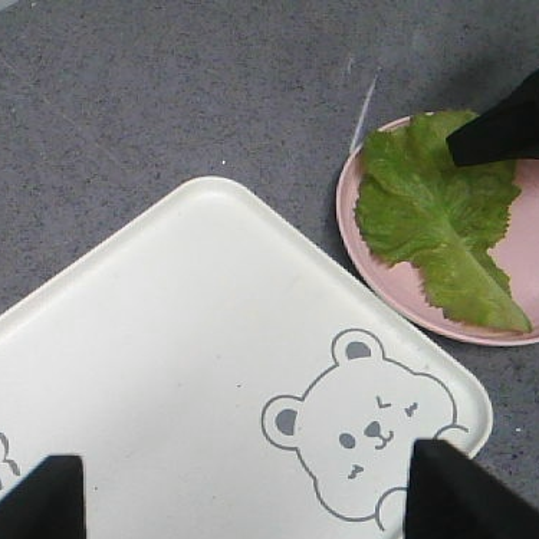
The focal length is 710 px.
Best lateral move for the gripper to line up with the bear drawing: right.
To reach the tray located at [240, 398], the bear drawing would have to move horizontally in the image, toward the left.
